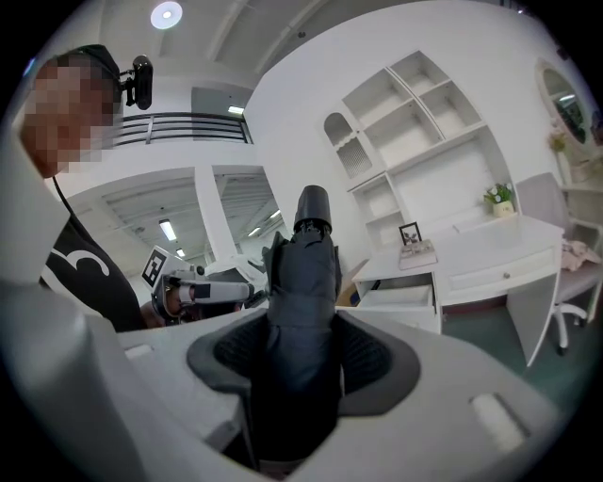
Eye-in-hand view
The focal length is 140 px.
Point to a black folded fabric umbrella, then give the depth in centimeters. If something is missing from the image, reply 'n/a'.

(303, 282), 9.6 cm

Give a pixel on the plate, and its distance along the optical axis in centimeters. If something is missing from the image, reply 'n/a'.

n/a

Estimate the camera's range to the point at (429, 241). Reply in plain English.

The camera sees the point at (429, 241) at a depth of 62.6 cm.

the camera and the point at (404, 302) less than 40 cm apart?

No.

